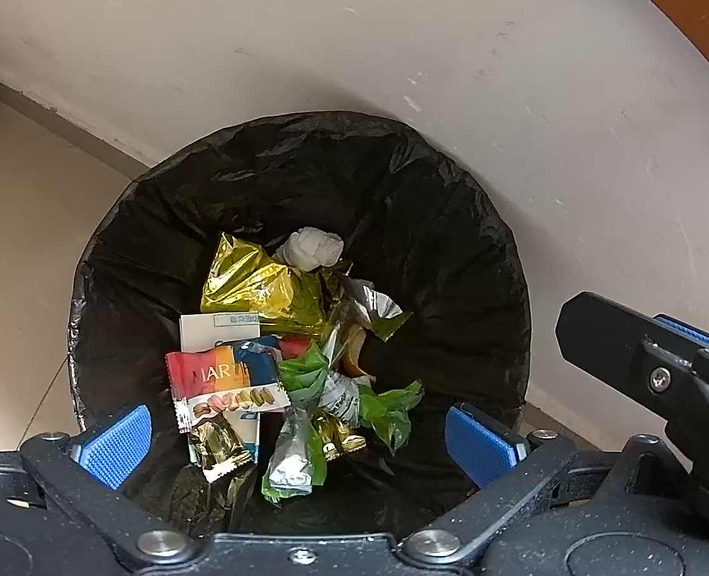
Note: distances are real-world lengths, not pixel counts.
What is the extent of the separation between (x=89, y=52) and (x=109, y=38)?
0.187 ft

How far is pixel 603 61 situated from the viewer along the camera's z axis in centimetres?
18.0

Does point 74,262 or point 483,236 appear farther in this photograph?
point 74,262

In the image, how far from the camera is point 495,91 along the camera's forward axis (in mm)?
235

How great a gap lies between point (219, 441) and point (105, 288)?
143 mm

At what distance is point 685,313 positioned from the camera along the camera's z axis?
0.301 metres

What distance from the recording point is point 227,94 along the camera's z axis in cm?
35.7

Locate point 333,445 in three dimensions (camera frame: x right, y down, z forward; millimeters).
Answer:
(-15, 124, 357)

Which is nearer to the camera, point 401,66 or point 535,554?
point 535,554

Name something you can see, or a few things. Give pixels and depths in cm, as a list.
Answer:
- black liner [429, 201]: 32.7 cm
- colourful snack packet [220, 385]: 31.1 cm
- white crumpled tissue [313, 248]: 38.0 cm
- gold foil wrapper [254, 285]: 36.7 cm

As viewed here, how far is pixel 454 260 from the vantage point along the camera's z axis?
34.4 cm

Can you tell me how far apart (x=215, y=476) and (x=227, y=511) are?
0.107 feet

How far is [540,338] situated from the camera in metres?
0.465

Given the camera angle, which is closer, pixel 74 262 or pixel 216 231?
pixel 216 231

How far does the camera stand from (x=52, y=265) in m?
0.565

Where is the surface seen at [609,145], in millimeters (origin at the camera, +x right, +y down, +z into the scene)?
(142, -78, 223)

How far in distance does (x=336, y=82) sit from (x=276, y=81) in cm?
5.3

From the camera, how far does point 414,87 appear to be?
0.863 ft
